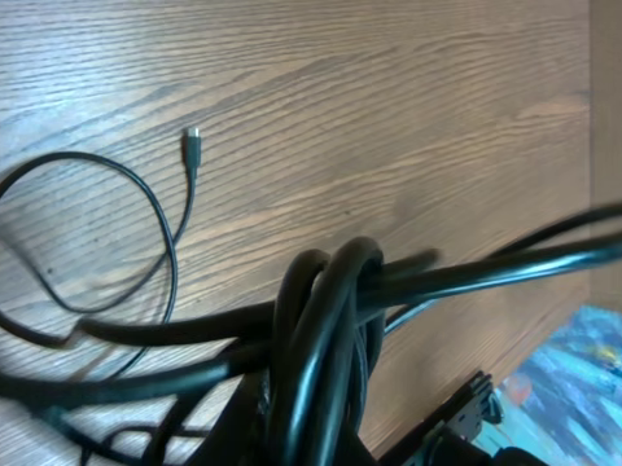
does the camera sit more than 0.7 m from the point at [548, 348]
yes
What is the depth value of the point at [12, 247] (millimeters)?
273 mm
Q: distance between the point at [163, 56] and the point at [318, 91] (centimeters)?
15.3 cm
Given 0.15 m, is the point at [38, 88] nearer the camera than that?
no
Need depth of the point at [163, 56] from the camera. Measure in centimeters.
31.9 cm
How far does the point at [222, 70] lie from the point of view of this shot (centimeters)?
35.0 cm
